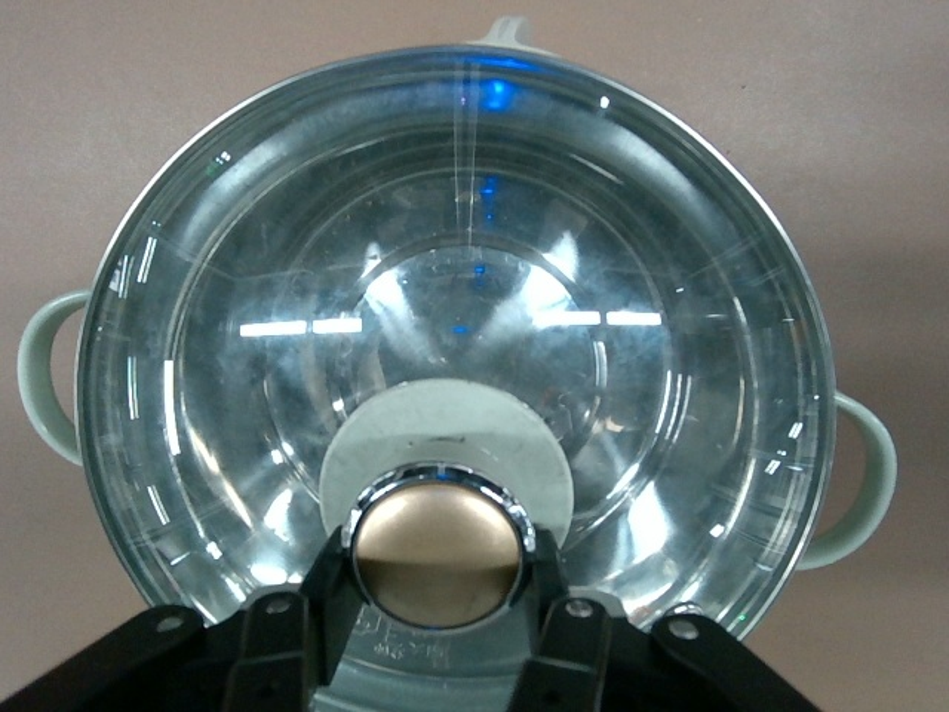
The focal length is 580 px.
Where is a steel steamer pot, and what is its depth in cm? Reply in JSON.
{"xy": [463, 258], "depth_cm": 24.9}
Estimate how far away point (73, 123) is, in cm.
29.1
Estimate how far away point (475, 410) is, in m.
0.161
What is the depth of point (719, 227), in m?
0.201
